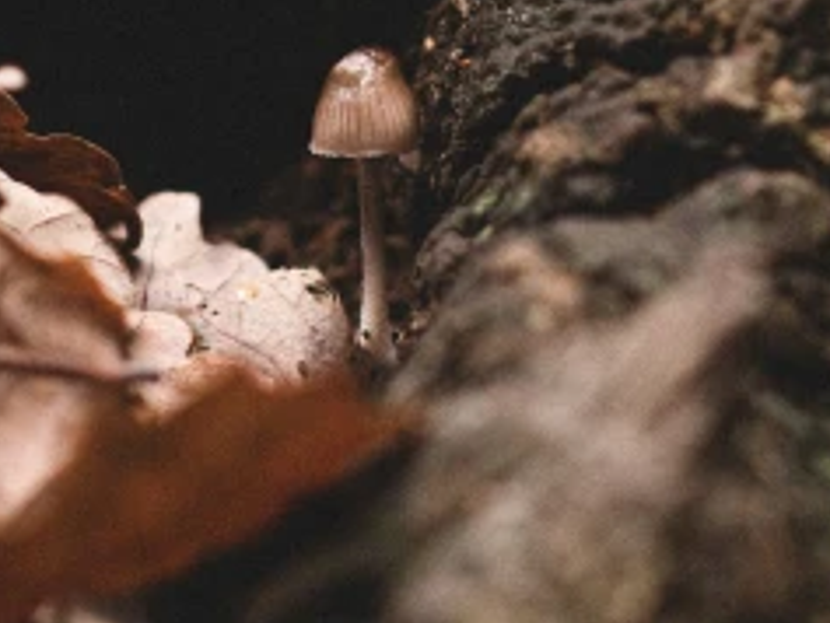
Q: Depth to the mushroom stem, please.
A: 0.25m
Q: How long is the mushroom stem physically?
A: 0.02m
